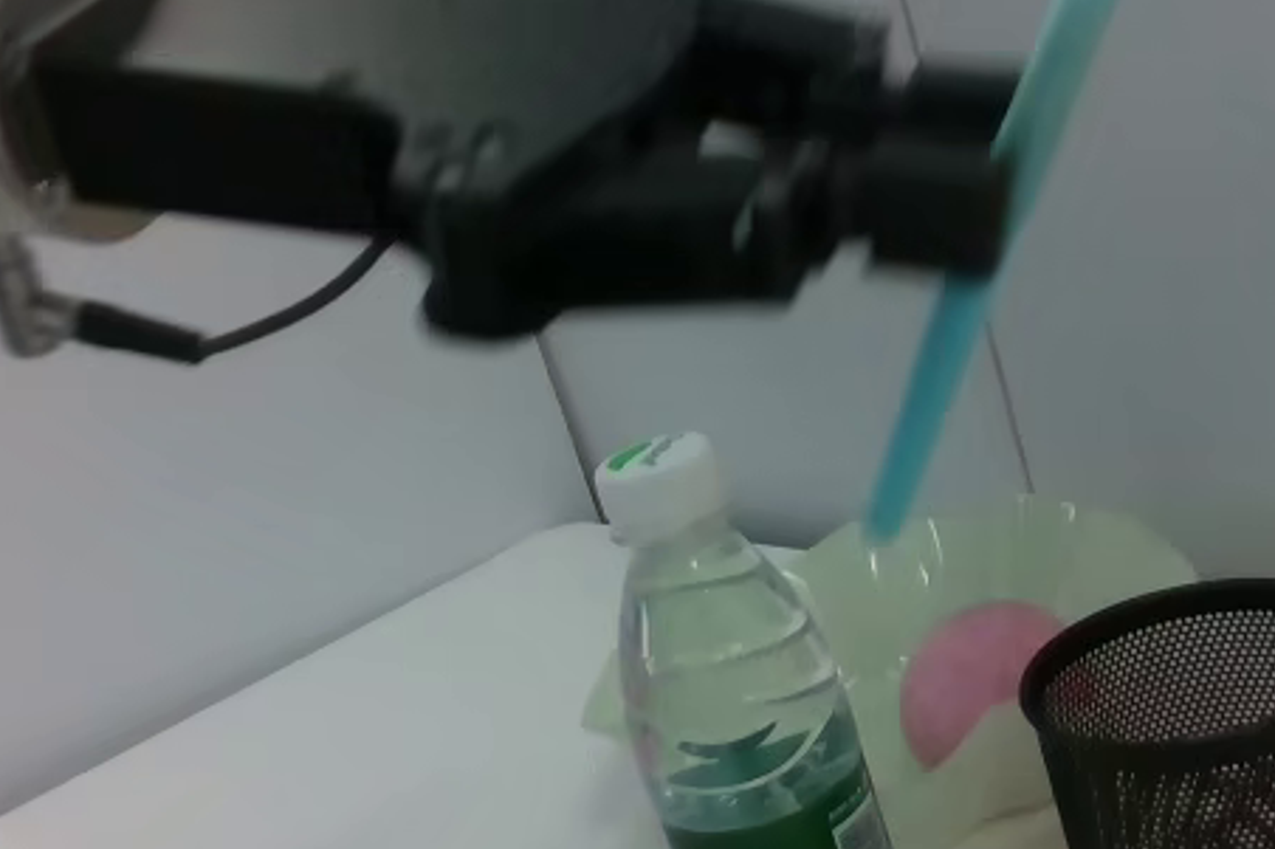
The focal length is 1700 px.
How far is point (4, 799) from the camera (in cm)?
90.1
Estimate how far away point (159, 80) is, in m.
0.300
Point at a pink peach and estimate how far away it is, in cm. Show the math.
Position in the image: (983, 669)
Opposite edges: (906, 736), (1036, 606)
Apparent span = √((1036 - 906)² + (736 - 606)²) = 184 px
Real span ≈ 6.2 cm
Depth = focal length × real span / apparent span = 1700 × 6.2 / 184 = 57.3 cm
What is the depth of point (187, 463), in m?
0.923
